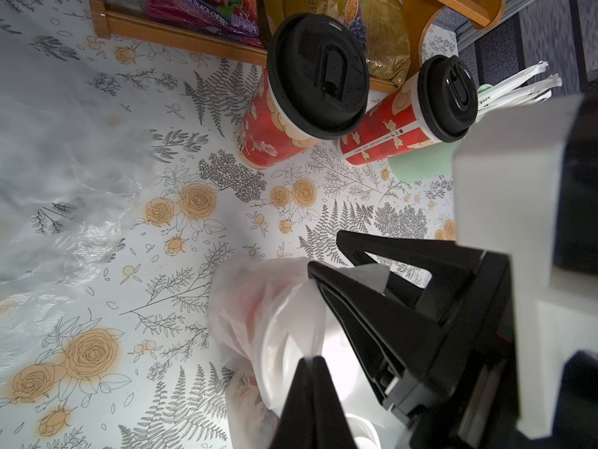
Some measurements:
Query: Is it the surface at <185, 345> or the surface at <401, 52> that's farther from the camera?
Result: surface at <401, 52>
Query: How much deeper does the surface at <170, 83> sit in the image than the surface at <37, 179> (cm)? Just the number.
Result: 5.8
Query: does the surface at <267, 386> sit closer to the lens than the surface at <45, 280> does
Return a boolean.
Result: true
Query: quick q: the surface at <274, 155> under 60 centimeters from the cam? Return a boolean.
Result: true
